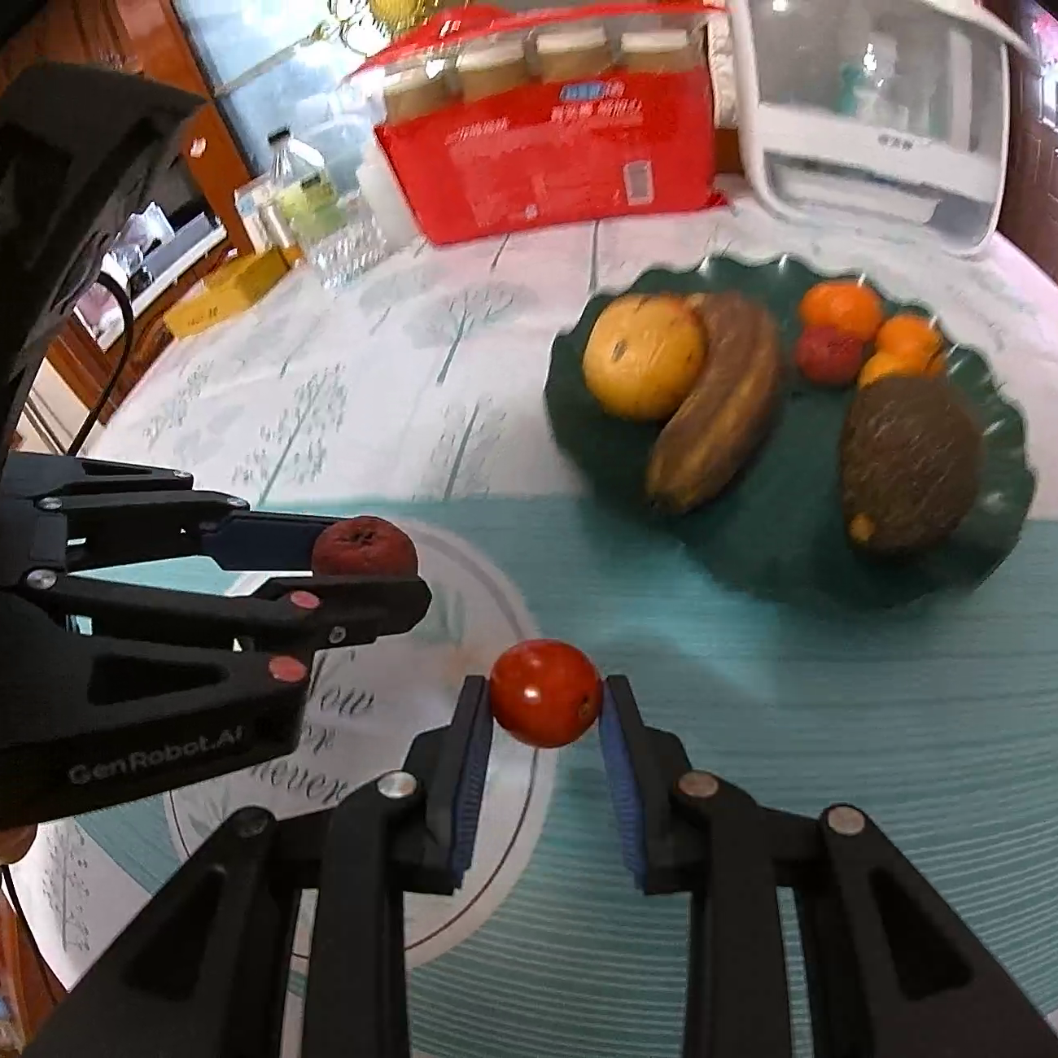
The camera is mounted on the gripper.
Question: If this image were projected onto a thin translucent screen, which side of the brown banana would the dark avocado seem to be on, left or right, to someone standing behind the screen?
Answer: left

Question: If the image were mirrored left to right before planning, on which side, right or left, would the dark avocado appear?
Answer: left

Question: Would the brown banana have to move leftward in the image to sit directly above or below the red fruit seen at <544, 692>?
Answer: yes

Question: Imagine walking toward the camera from a point far beyond both objects along its line of sight. Which would you reach second, the brown banana or the red fruit seen at <544, 692>?
Answer: the red fruit

Question: If the gripper always grabs whichever remaining object is closest to the camera, would it grab the dark avocado later than the yellow fruit seen at <644, 354>?
Answer: no

